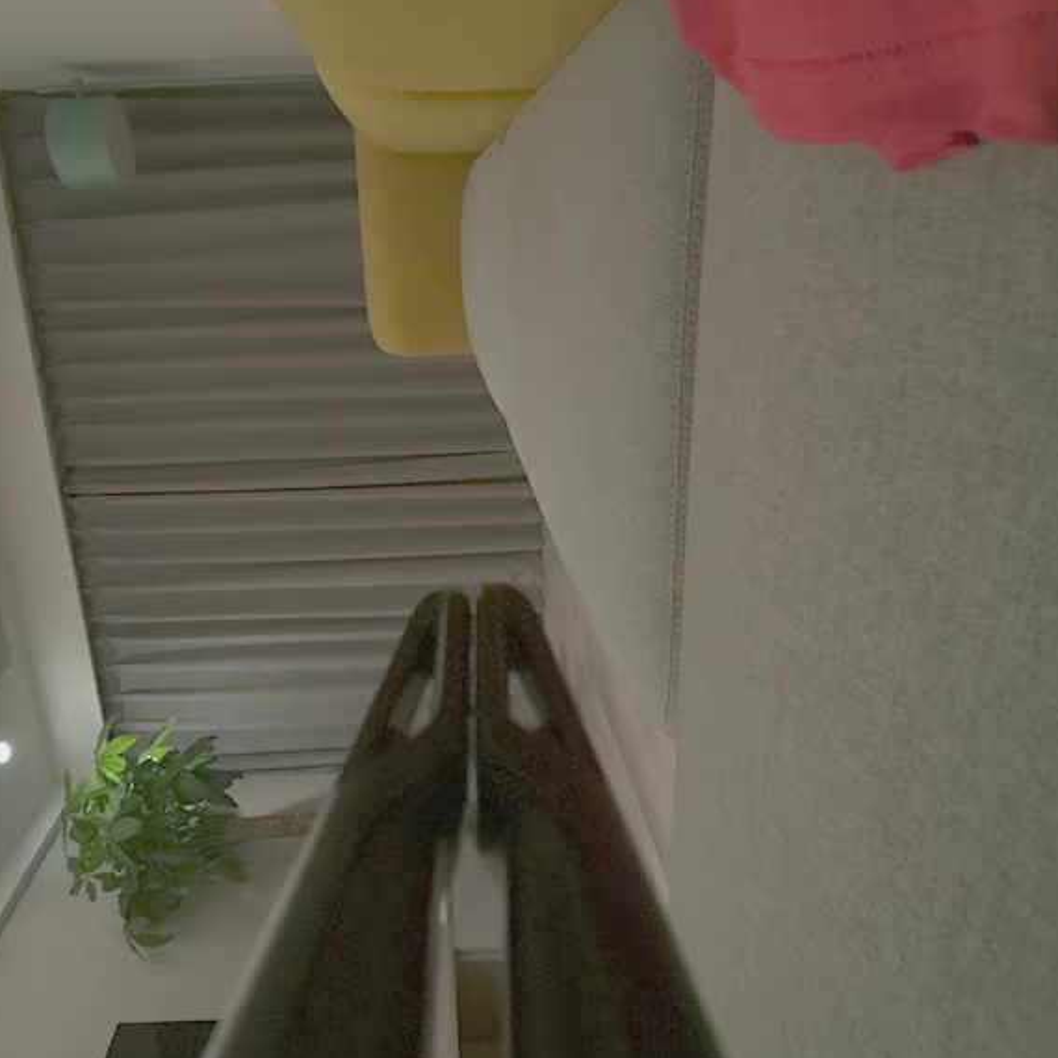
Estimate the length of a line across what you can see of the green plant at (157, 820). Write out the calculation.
Actual span ≈ 67.1 cm
Endpoints: (73, 890), (219, 769)
Span in the image = √((219 − 73)² + (890 − 769)²) = 190 px
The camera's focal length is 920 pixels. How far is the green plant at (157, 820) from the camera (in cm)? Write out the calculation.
Depth = focal length × actual span / span in the image = 920 × 67.1 / 190 = 324.9 cm
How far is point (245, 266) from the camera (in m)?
3.526
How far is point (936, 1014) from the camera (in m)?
0.205
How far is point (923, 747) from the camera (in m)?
0.205
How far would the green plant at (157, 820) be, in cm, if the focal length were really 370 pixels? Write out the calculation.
Depth = focal length × actual span / span in the image = 370 × 67.1 / 190 = 130.7 cm
